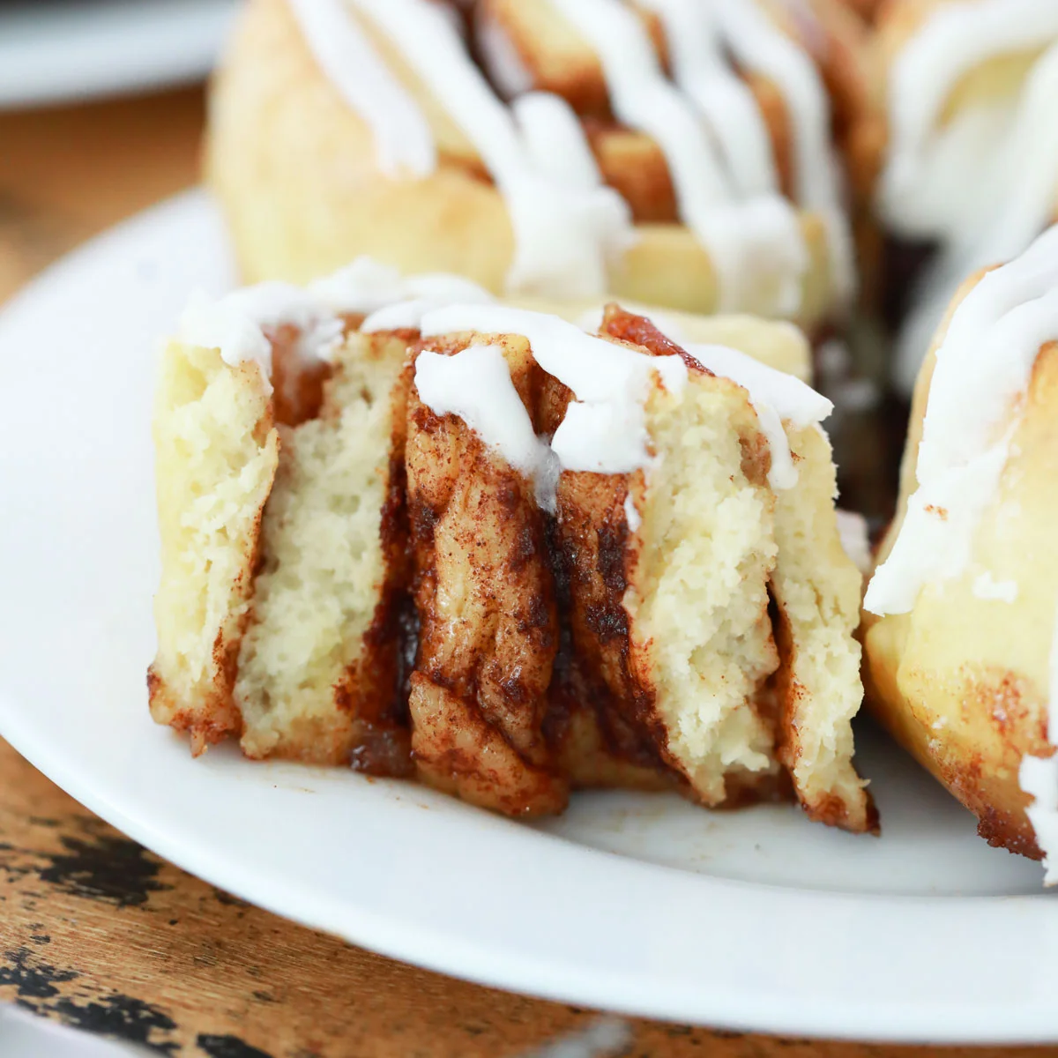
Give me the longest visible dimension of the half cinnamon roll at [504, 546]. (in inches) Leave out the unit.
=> 2.9
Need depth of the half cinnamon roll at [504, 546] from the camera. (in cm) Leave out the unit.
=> 19.9
